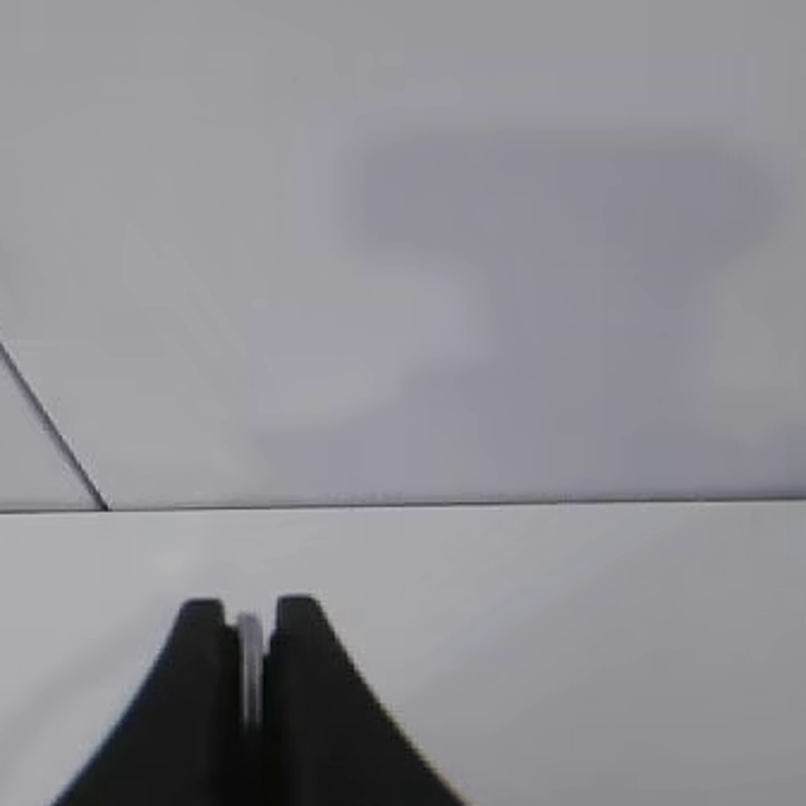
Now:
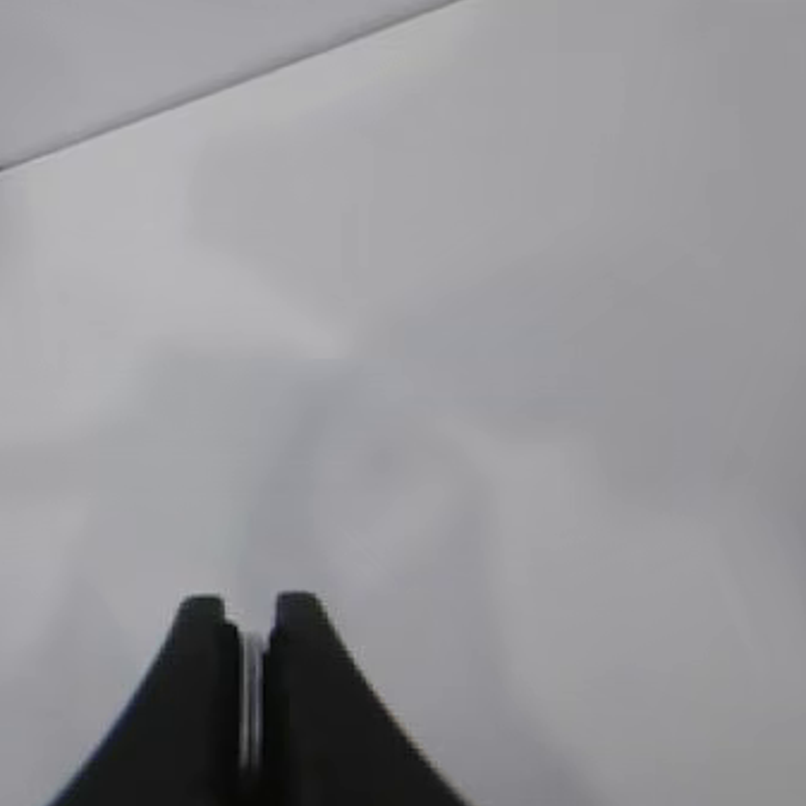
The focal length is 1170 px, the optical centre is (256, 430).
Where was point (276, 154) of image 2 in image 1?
[343, 570]
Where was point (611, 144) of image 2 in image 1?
[614, 651]
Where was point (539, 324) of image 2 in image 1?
[532, 781]
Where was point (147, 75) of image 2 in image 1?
[256, 479]
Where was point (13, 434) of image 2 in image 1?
[61, 740]
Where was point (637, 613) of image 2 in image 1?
out of view
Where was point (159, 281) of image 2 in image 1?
hidden
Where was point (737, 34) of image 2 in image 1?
[725, 596]
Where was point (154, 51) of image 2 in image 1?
[270, 466]
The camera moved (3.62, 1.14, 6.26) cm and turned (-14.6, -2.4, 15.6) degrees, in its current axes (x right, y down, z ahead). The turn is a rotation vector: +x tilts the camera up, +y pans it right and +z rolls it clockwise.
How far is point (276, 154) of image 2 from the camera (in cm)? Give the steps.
Same point in image 1: (343, 570)
Lens distortion: small
Corrected for the turn = (343, 570) rotated by (14.6, 2.4, -15.6) degrees = (387, 238)
Parallax in x = 387 - 276 = 111 px
Pixels from centre = 387 - 256 = 131 px
Depth = (focal length * move right - pixels from centre * move ahead) / parallax = (1170 * 3.62 - 131 * 6.26) / 111 = (4235.4 - 820.06) / 111 = 3415.34 / 111 = 30.8 cm
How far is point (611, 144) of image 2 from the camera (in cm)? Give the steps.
Same point in image 1: (614, 651)
Lens distortion: small
Corrected for the turn = (614, 651) rotated by (14.6, 2.4, -15.6) degrees = (672, 243)
Parallax in y = 243 - 144 = 99 px
Pixels from centre = 243 - 430 = -187 px
Depth = (focal length * move down - pixels from centre * move ahead) / parallax = (1170 * 1.14 - (-187) * 6.26) / 99 = (1333.8 - (-1170.62)) / 99 = 2504.42 / 99 = 25.3 cm
